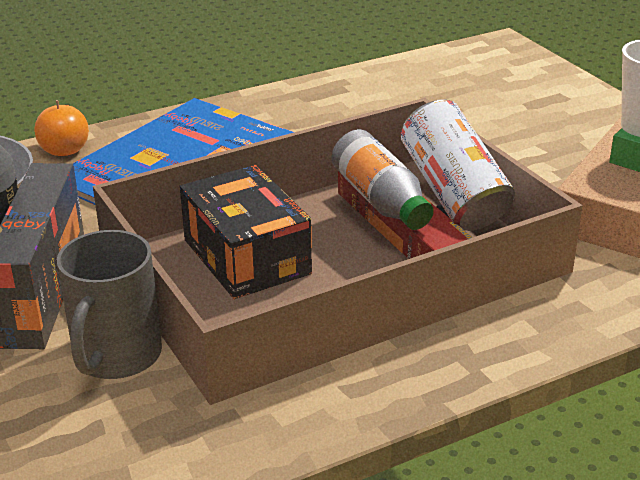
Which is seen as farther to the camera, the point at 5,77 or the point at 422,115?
the point at 5,77

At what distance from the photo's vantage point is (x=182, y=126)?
1.28 m

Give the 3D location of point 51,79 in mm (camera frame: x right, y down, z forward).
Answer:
(-802, -479, 3245)

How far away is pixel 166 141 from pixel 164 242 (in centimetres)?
20.1

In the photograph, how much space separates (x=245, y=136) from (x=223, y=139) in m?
0.03

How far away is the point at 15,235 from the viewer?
93.6cm

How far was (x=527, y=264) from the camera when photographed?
1001 mm

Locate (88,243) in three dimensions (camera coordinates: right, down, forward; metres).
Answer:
(-0.196, 0.003, 0.922)

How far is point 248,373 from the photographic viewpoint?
89.2 centimetres

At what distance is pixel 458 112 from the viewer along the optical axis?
1.07m

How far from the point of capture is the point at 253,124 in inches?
50.42

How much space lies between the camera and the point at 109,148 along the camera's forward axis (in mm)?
1235

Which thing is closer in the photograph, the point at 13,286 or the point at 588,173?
the point at 13,286

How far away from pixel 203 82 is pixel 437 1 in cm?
98.3

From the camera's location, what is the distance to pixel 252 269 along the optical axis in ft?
3.27

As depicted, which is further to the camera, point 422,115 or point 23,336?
point 422,115

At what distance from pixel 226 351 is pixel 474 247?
24.2 centimetres
